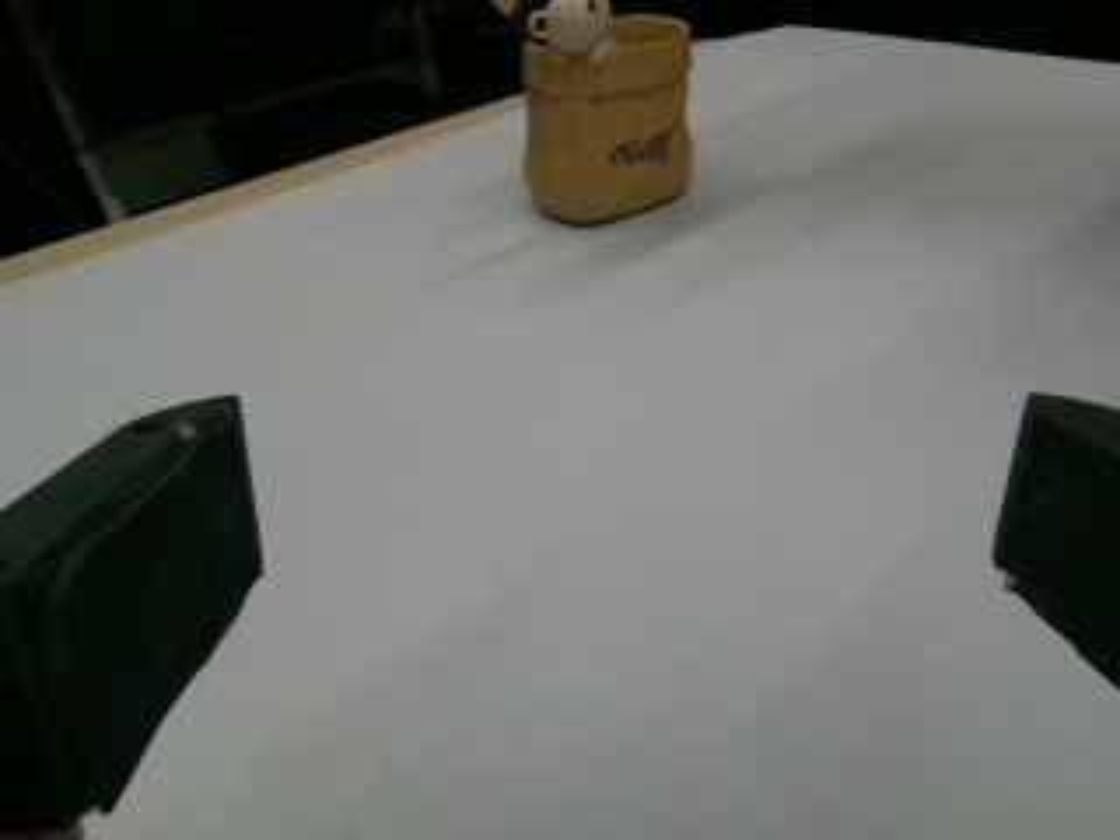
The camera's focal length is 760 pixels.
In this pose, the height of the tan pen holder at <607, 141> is 7.7 cm.
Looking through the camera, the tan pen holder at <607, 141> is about 34.3 cm away.
